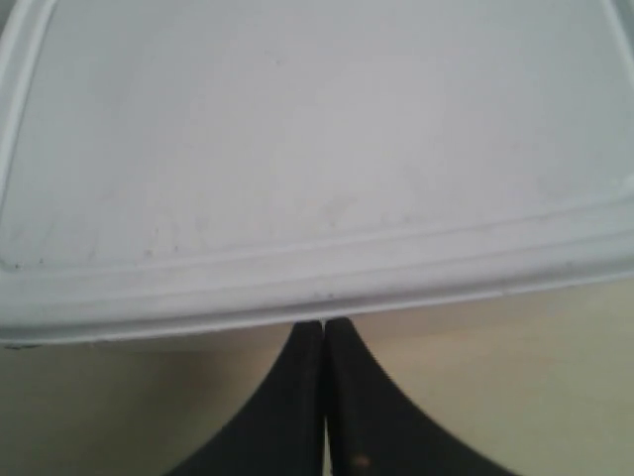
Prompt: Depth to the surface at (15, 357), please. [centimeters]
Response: 20 cm

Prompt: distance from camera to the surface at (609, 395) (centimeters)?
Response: 14 cm

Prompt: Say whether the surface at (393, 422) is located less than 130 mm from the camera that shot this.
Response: yes

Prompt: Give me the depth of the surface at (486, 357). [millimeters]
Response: 157 mm

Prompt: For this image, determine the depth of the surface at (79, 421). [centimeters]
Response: 18 cm

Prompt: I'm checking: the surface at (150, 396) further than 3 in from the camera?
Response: yes

